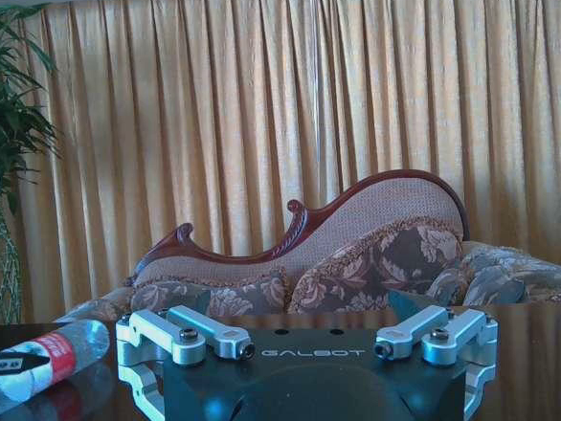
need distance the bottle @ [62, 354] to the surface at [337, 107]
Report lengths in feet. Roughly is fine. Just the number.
7
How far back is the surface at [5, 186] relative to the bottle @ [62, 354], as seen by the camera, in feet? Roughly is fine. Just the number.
5
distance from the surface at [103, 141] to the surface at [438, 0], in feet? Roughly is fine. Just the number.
8
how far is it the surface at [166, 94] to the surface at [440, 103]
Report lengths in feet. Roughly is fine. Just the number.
6
